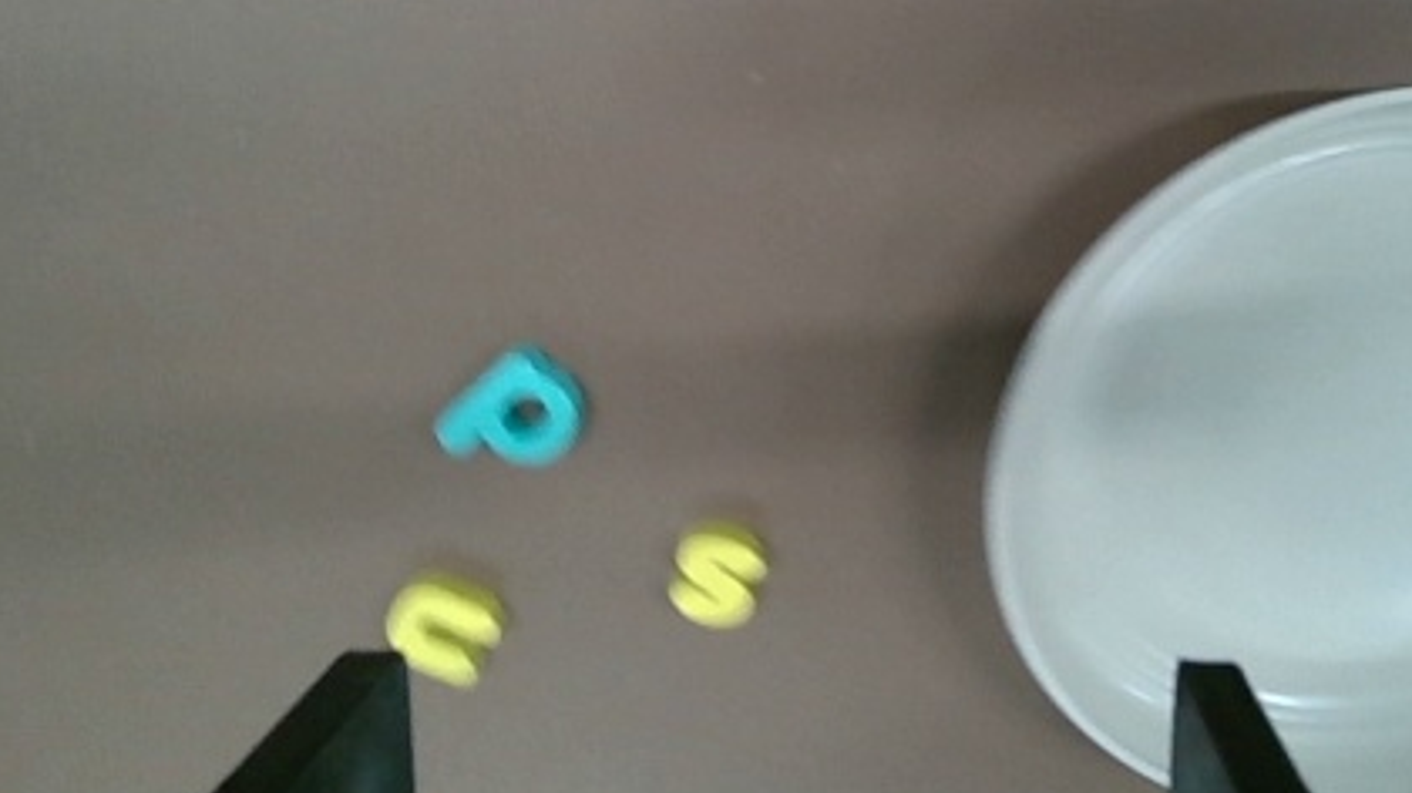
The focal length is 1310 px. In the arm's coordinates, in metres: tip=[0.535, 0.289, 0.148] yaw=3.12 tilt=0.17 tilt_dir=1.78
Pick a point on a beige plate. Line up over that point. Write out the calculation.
Beige plate: at (1403, 448)
Going straight down, the gripper lands at: (811, 288)
Offset right in the picture ≈ 0.148 m
Offset up in the picture ≈ -0.046 m
Picture right, in the arm's axes = (cos(yaw), sin(yaw)) = (cos(3.12), sin(3.12)) = (-1.000, 0.022)
Picture up, in the arm's axes = (-sin(yaw), cos(yaw)) = (-0.022, -1.000)
Move = offset right × picture right + offset up × picture up = 0.148 × (-1.000, 0.022) + (-0.046) × (-0.022, -1.000) = (-0.147, 0.049) m
New position = tip + move = (0.535, 0.289) + (-0.147, 0.049) = (0.388, 0.338) m
Length of the move = √((-0.147)² + 0.049²) = 0.155 m
Already lined up (within 0.02 m)? 0.155 ≥ 0.02, so no
